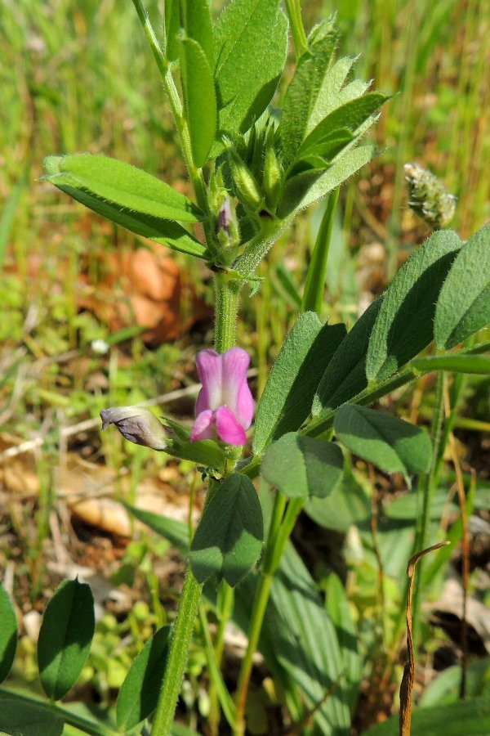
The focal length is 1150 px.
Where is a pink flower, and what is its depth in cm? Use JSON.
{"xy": [223, 397], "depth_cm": 14.6}
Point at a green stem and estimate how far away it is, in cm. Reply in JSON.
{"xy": [426, 499], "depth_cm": 19.9}
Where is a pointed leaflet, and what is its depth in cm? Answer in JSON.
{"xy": [131, 215], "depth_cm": 15.3}
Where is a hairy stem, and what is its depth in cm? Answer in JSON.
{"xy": [190, 581], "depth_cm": 15.6}
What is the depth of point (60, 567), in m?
0.270
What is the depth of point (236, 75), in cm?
15.2
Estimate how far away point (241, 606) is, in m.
0.238
